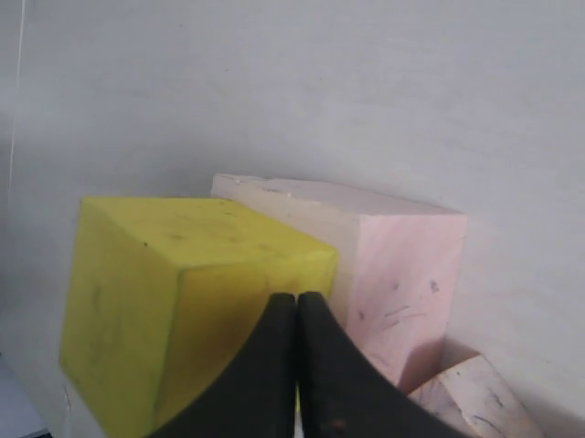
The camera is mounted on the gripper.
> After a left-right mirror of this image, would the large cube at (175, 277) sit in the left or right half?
right
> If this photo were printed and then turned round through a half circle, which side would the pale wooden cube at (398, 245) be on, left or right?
left
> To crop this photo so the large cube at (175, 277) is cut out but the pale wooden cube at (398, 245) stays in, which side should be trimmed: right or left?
left
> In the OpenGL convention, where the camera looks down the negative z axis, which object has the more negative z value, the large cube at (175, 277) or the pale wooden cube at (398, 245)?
the pale wooden cube
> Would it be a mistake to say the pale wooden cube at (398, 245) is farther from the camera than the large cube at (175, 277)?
no
